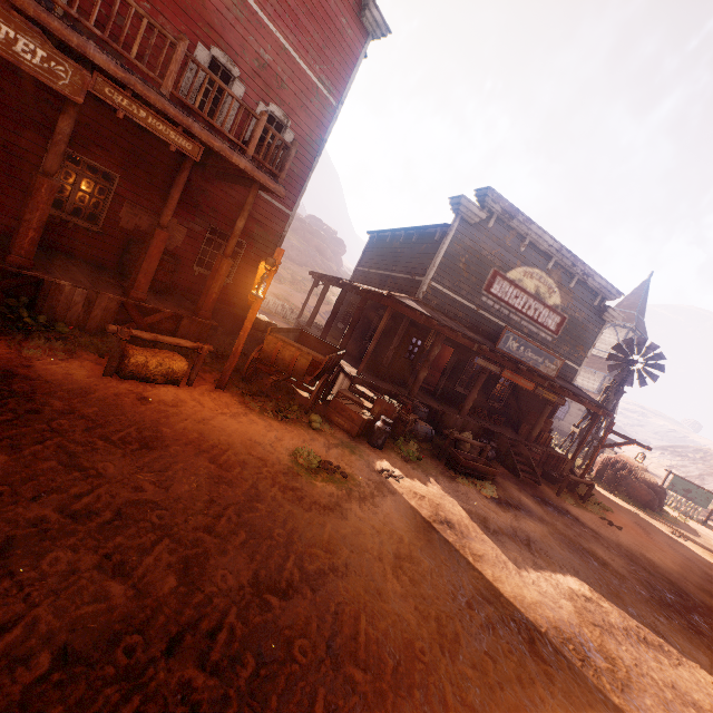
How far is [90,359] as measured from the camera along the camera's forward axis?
21.5 ft

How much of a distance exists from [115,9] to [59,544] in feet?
25.2

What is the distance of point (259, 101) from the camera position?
35.0 ft

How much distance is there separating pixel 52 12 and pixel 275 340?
236 inches

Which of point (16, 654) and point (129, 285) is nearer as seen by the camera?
point (16, 654)

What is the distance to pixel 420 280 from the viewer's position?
45.0 ft

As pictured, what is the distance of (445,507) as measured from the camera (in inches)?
298

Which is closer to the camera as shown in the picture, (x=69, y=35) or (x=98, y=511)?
(x=98, y=511)

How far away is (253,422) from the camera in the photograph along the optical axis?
7188mm

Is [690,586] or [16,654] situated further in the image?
[690,586]

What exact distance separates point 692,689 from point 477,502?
4164 mm

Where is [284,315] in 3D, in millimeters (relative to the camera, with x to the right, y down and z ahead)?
(-5704, -3228, 28297)

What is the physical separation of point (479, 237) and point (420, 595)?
12.4 metres

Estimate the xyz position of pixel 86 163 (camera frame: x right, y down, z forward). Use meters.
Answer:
(-6.55, -4.69, 8.65)

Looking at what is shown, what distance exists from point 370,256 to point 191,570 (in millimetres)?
17595

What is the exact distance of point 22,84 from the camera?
24.0ft

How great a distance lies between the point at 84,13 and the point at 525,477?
17474 mm

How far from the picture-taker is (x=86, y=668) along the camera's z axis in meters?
2.38

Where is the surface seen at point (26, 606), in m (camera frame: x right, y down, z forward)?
(-2.37, 1.80, 2.56)

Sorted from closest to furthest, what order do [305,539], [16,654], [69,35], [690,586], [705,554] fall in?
[16,654], [305,539], [69,35], [690,586], [705,554]

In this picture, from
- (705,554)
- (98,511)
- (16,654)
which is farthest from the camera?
(705,554)

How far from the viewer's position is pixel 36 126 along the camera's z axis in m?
7.70

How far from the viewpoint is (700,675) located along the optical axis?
584 cm
